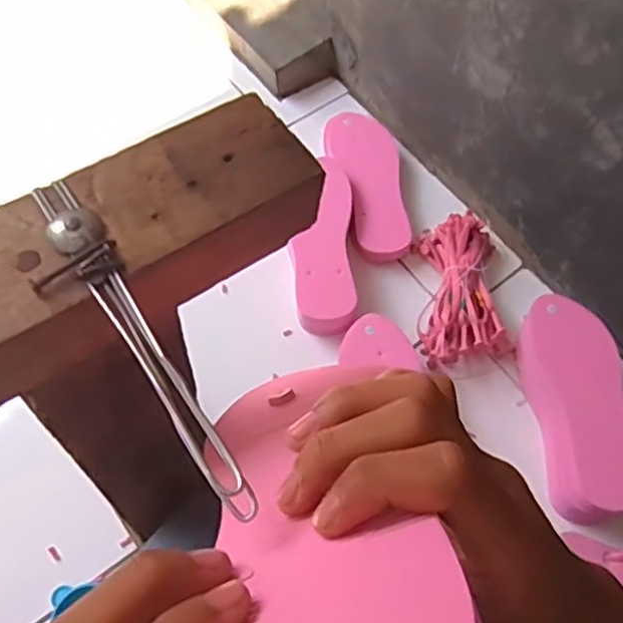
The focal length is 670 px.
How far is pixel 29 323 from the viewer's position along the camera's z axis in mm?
235

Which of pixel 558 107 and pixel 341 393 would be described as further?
pixel 558 107

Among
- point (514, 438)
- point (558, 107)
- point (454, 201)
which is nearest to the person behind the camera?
point (558, 107)

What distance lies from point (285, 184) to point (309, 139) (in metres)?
0.764

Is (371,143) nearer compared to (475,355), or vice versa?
(475,355)

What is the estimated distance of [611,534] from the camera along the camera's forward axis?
2.428 feet

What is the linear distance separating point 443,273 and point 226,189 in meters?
0.627

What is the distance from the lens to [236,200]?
0.873ft

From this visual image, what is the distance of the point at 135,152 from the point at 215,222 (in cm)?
4.7

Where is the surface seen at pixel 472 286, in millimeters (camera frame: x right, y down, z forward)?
(200, -32, 831)

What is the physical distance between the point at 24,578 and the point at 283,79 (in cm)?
75.6

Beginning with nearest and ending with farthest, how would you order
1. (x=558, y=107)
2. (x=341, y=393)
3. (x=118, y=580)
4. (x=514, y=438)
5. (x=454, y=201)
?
(x=118, y=580) → (x=341, y=393) → (x=558, y=107) → (x=514, y=438) → (x=454, y=201)

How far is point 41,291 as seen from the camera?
241 millimetres

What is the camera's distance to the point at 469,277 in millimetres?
835

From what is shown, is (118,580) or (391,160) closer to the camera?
(118,580)

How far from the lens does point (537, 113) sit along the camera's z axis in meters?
0.749

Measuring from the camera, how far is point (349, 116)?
0.975 m

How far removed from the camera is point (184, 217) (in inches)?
10.29

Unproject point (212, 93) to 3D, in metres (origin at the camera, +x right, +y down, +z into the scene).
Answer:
(-0.159, -0.349, 1.063)

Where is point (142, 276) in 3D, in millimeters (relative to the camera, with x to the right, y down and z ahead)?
(-63, -13, 253)

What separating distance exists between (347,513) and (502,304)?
2.439 ft

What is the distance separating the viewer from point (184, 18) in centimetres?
114.6

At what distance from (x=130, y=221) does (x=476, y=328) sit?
608 millimetres
